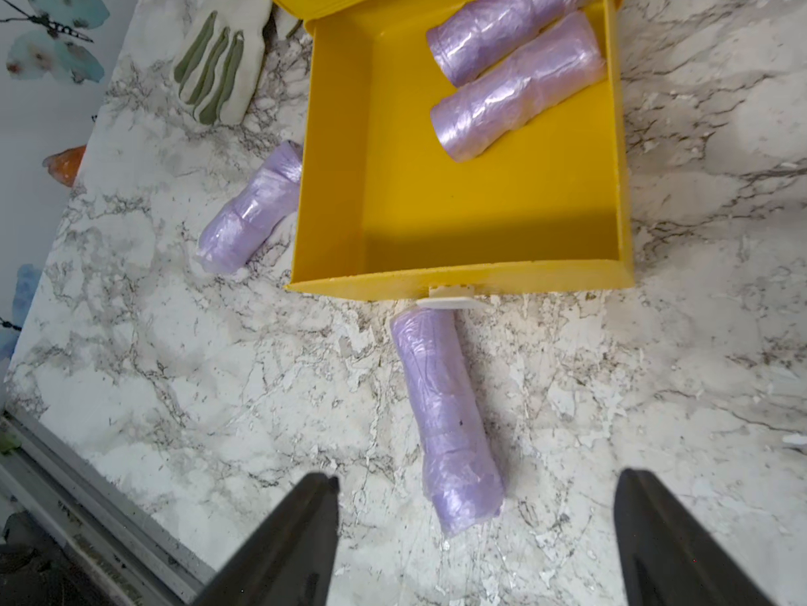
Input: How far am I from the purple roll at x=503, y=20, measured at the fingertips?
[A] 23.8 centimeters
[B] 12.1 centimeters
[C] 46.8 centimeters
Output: [A]
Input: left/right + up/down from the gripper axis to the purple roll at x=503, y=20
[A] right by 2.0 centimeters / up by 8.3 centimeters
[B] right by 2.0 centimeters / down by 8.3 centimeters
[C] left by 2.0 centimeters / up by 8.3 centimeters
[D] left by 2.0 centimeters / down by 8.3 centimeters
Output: [A]
